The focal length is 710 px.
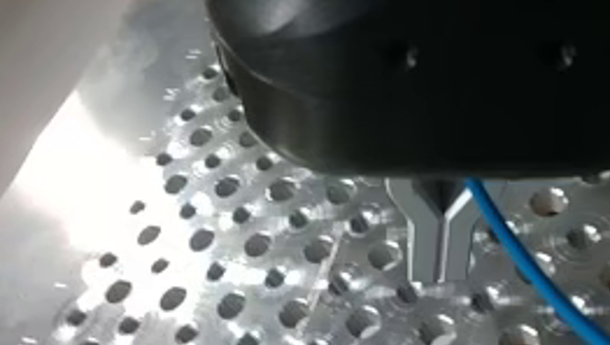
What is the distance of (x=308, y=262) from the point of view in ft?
0.654

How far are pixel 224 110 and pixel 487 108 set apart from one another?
0.179 meters

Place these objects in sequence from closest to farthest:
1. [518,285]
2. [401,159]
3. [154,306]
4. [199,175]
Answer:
[401,159] < [518,285] < [154,306] < [199,175]

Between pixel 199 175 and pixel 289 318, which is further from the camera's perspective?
pixel 199 175

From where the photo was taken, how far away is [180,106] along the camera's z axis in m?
0.264

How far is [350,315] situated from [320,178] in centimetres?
5.0

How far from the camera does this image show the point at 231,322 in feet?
0.644

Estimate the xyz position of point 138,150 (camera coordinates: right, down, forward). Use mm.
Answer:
(-58, -7, 258)

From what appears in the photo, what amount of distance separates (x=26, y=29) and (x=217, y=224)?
1.783 m

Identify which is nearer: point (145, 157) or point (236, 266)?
point (236, 266)

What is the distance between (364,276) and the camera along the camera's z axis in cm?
18.9

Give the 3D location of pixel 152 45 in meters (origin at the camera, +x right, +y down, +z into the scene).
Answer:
(-0.060, -0.050, 0.295)

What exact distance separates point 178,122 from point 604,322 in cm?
16.2

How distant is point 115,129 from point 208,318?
3.88 inches

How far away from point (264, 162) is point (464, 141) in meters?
0.149

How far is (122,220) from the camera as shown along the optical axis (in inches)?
9.39

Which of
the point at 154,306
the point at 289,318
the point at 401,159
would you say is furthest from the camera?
the point at 154,306

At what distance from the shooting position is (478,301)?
0.170 m

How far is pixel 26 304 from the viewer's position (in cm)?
23.1

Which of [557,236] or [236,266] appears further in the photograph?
[236,266]

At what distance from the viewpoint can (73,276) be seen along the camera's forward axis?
231 millimetres

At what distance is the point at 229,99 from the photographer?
10.12 inches

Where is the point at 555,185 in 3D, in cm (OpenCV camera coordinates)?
(6.6, 0.3, 18.1)
